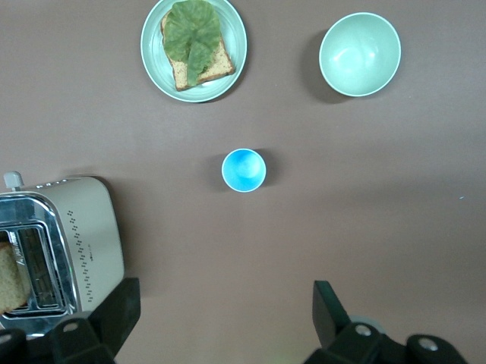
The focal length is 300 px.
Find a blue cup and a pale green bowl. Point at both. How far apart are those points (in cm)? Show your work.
Blue cup: at (244, 168), depth ≈ 59.1 cm
Pale green bowl: at (360, 53), depth ≈ 53.0 cm
Offset in the image plane ≈ 29.5 cm
Depth offset = 59.1 - 53.0 = 6.1 cm
Straight-line distance = √(offset in the image plane² + depth offset²) = √(29.5² + 6.1²) = 30.1 cm
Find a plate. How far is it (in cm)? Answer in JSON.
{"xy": [156, 62], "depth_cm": 55.7}
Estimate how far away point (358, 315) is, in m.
0.636
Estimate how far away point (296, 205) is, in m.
0.603
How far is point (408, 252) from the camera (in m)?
0.603
